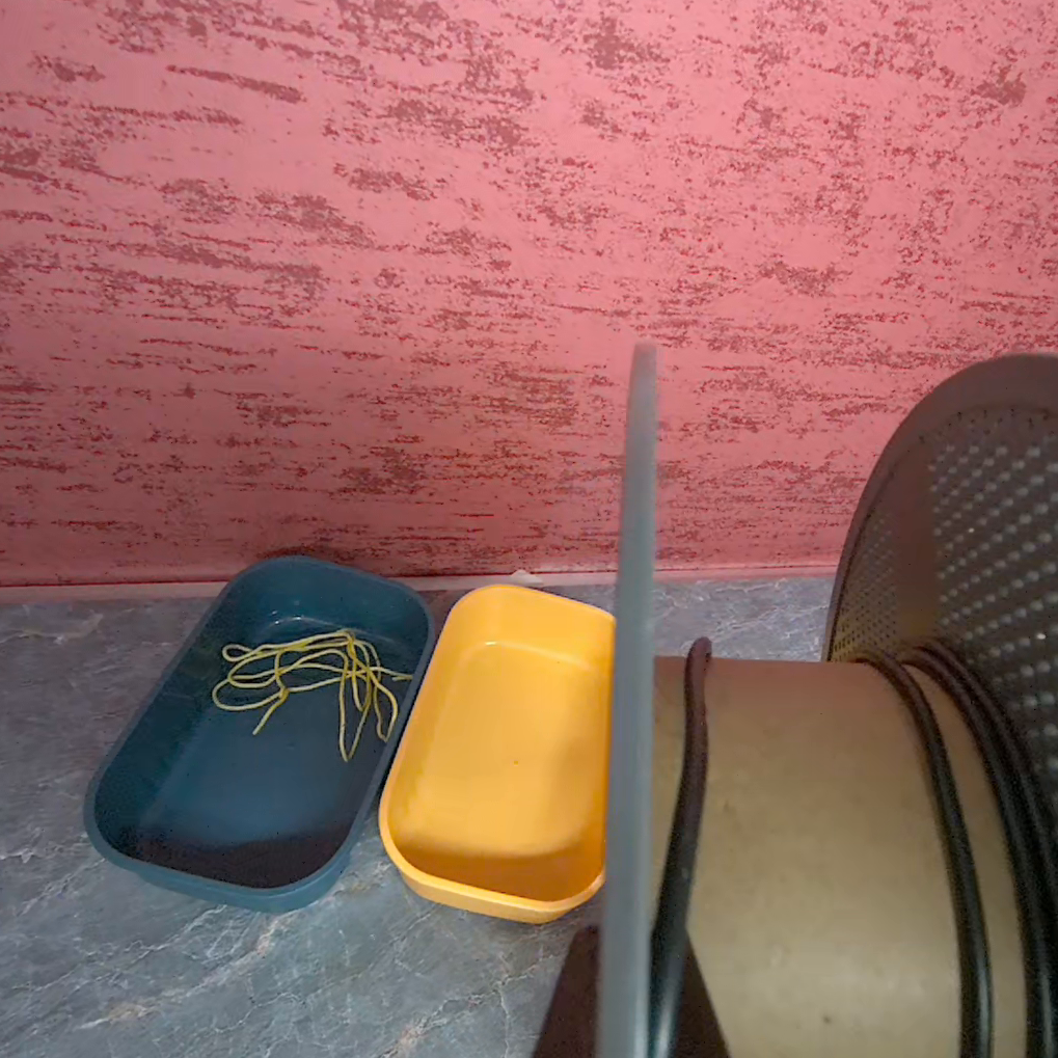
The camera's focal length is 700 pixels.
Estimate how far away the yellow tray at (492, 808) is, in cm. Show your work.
Real span: about 25.1 cm
Edges: (477, 911), (541, 593)
Span in the image = sqrt((541 - 477)^2 + (911 - 593)^2) = 324 px
Depth = focal length * real span / span in the image = 700 * 25.1 / 324 = 54.2 cm
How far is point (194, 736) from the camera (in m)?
0.521
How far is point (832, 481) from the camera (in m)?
0.742
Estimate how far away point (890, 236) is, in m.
0.546
